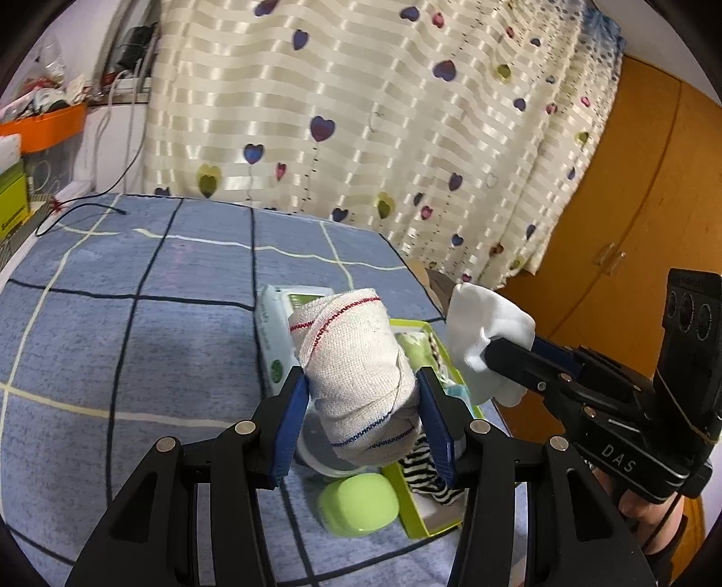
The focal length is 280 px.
Query: With one ping from a sonar on the camera, would it pick up the echo off the green plastic lid at [359, 504] after the one off the wipes pack at [275, 334]?
Result: no
Query: Applying a synthetic depth-of-field filter focused right near the lens, which would lose less detail, the wipes pack at [275, 334] or the green plastic lid at [359, 504]?
Result: the green plastic lid
